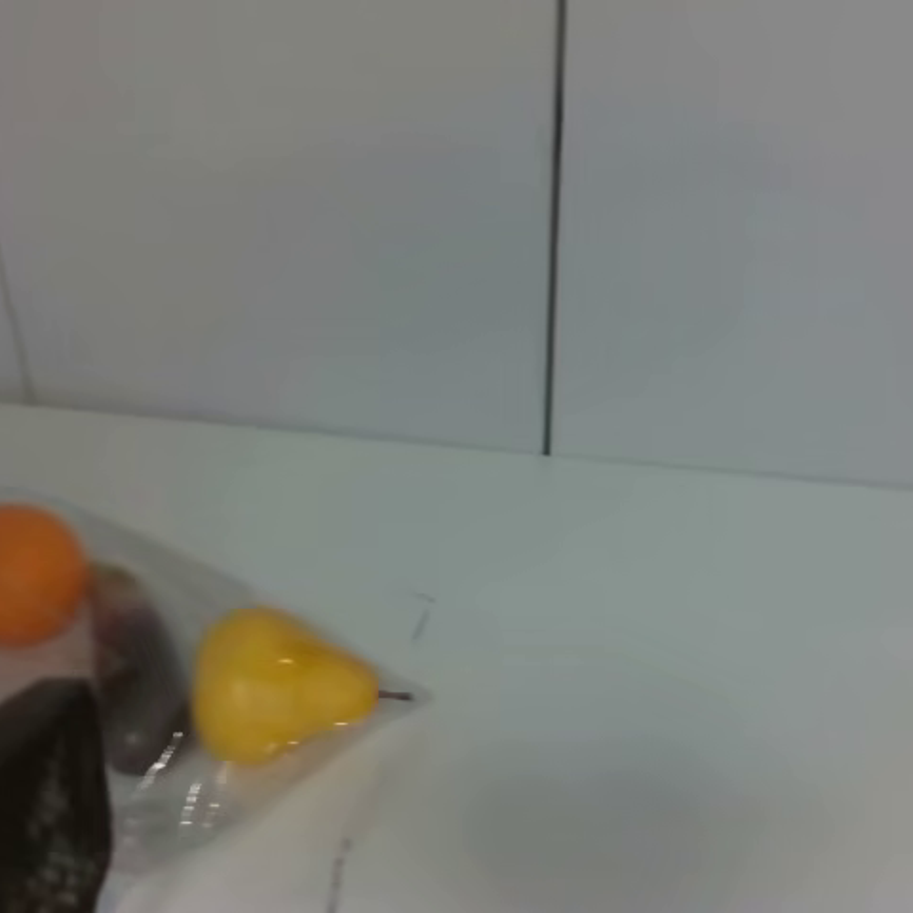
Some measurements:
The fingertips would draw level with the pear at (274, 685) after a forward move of 36 centimetres.
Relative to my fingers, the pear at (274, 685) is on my left.
